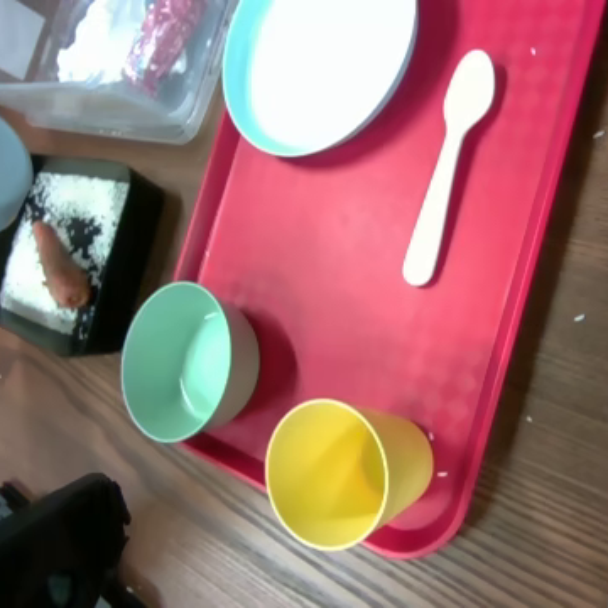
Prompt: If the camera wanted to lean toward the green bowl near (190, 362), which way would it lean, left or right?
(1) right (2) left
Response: (2)

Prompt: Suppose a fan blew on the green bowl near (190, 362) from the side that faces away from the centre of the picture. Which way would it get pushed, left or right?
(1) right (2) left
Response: (1)

